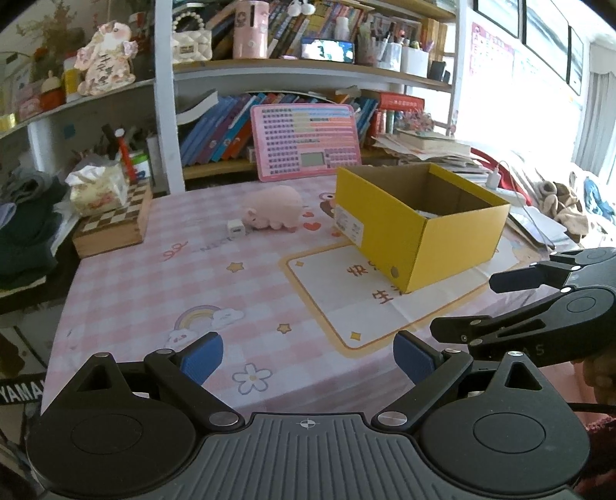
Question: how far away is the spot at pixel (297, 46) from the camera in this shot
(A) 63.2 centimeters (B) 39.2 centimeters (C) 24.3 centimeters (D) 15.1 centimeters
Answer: A

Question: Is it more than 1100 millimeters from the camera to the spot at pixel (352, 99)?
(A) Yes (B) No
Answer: B

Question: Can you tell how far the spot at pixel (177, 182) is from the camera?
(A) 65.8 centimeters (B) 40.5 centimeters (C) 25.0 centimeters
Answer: A

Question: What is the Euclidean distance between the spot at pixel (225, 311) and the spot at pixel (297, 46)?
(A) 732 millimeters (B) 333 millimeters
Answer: A

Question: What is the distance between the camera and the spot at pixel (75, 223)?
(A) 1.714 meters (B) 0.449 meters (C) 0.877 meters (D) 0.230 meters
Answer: B

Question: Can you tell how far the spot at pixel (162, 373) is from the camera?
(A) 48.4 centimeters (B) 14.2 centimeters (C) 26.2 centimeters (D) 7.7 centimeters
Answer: D

